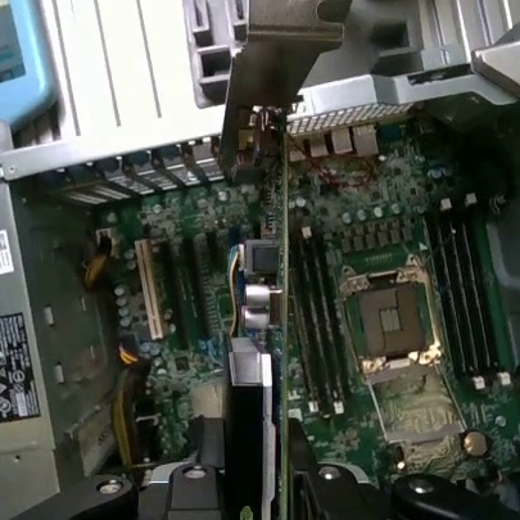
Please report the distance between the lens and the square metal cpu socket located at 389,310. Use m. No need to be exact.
I'd estimate 0.42 metres.
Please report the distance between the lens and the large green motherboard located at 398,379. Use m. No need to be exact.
I'd estimate 0.42 metres.
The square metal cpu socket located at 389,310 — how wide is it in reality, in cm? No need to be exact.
Around 5 centimetres, I'd say.
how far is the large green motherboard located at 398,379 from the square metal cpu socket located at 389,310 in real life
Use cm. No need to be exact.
It comes to 6 centimetres.
